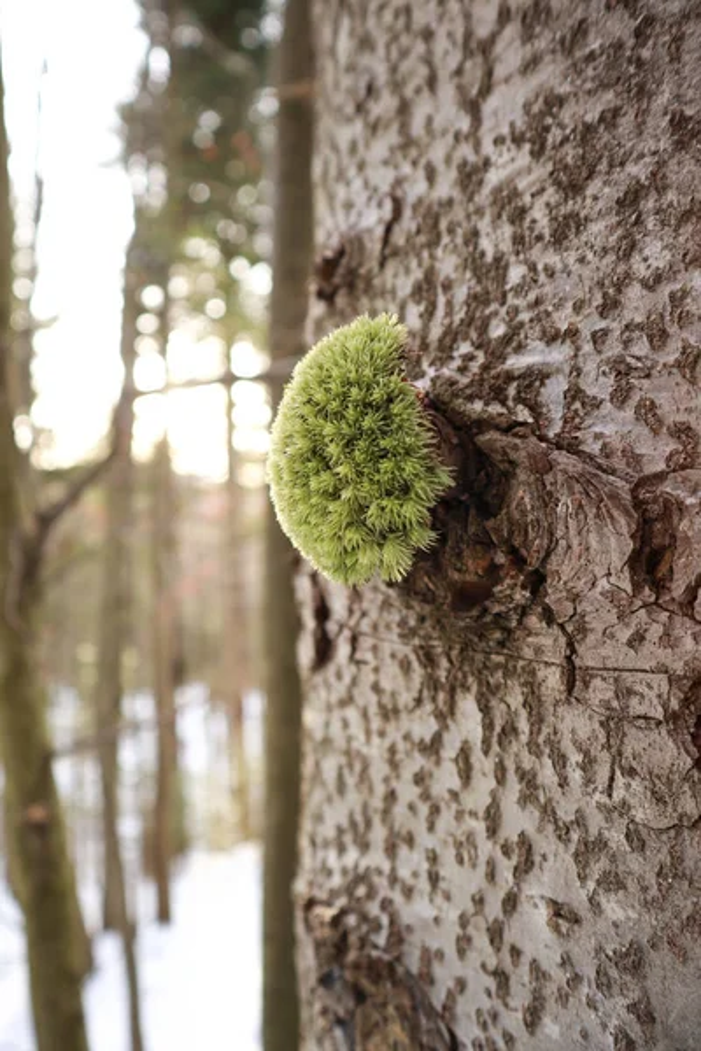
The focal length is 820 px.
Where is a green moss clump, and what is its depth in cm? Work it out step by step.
Pixel: (356, 454)
Edge pixels: (353, 324), (360, 580)
Span in the image = sqrt((360 - 353)^2 + (580 - 324)^2) = 256 px
Real span ≈ 9.5 cm
Depth = focal length * real span / span in the image = 820 * 9.5 / 256 = 30.4 cm
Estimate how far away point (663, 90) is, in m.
0.29
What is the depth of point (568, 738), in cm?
29.9
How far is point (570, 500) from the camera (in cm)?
29.6
